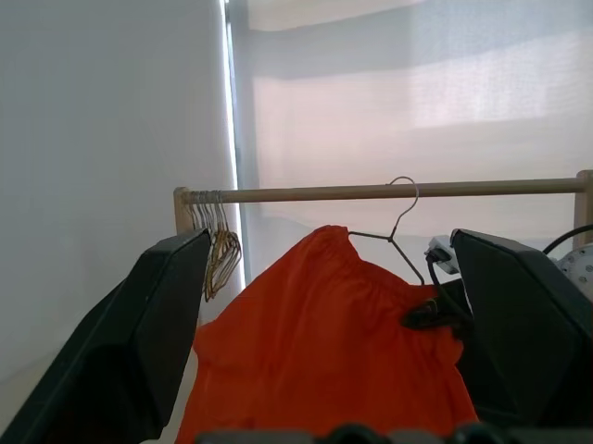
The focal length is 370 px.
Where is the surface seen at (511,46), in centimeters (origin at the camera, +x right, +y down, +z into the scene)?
(55.0, -44.7, 94.2)

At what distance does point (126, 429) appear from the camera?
0.07 m

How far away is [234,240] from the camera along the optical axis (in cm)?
90.6

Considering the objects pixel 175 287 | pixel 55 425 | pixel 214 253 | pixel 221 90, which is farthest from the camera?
pixel 221 90

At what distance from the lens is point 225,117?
121.8 cm

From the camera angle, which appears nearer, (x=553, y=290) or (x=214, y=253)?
(x=553, y=290)

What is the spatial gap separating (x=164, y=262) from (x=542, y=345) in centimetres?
7.7

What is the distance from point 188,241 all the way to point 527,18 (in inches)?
44.82

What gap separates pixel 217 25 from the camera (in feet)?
3.70

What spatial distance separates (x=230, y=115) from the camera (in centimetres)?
124.3

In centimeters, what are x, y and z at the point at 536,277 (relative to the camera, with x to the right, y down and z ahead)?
(4.8, 1.2, 7.3)

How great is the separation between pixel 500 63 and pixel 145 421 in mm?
1148

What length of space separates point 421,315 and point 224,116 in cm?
105.3

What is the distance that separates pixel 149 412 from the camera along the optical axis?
0.228ft

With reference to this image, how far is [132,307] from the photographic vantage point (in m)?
0.07

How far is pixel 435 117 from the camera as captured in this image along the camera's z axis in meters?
1.07

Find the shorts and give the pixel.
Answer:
[324,351]

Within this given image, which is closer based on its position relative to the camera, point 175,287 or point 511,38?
point 175,287
